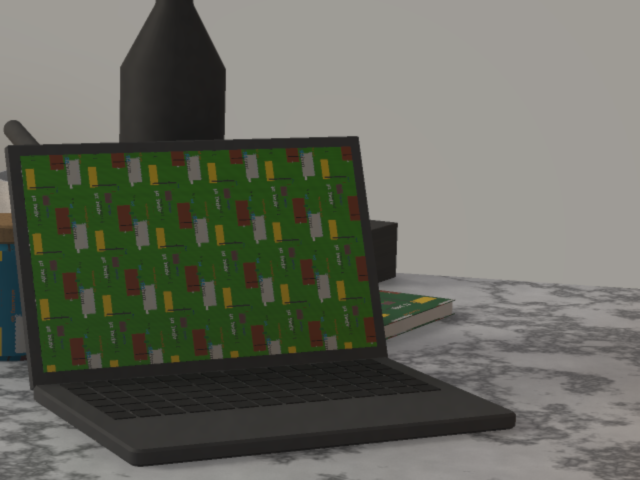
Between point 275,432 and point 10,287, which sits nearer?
point 275,432

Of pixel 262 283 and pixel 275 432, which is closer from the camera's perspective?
pixel 275 432

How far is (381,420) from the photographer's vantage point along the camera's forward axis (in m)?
1.47

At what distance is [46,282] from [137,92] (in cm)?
21.2

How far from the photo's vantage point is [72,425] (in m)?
1.48

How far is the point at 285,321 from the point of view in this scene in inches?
64.87

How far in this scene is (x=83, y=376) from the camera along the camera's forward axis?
1565 mm

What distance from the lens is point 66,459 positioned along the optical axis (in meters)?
1.39

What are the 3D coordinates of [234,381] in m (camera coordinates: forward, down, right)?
(1.576, 0.107, -0.065)

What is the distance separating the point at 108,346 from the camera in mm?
1578

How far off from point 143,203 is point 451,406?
0.29 meters

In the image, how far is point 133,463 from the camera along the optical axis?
137.8cm

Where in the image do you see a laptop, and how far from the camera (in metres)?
(214, 301), 1.624 metres

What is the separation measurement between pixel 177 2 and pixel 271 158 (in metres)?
0.16

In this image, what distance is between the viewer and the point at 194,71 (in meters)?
1.70

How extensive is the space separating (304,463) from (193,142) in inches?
13.57

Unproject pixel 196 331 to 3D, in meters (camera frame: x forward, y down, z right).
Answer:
(1.612, 0.071, -0.095)

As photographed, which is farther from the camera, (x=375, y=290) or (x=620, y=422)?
(x=375, y=290)
